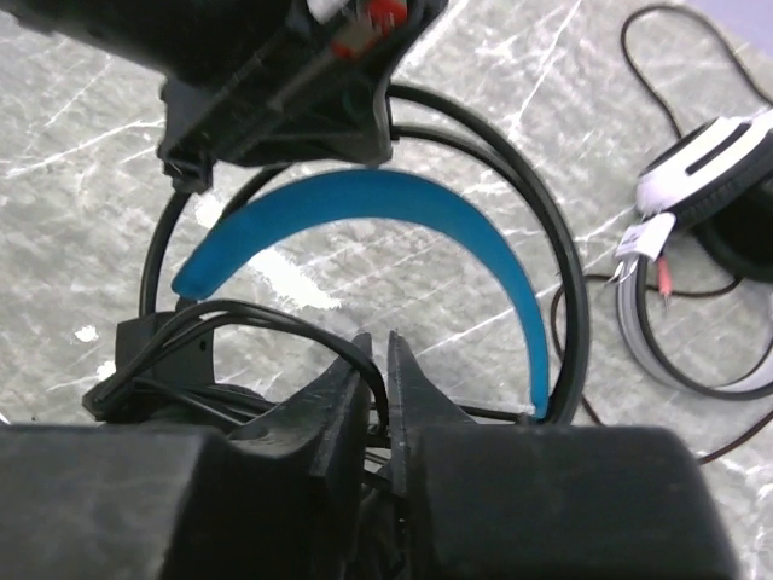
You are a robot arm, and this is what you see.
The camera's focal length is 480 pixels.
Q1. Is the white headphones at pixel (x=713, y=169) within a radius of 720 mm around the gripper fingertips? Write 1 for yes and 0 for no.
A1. 1

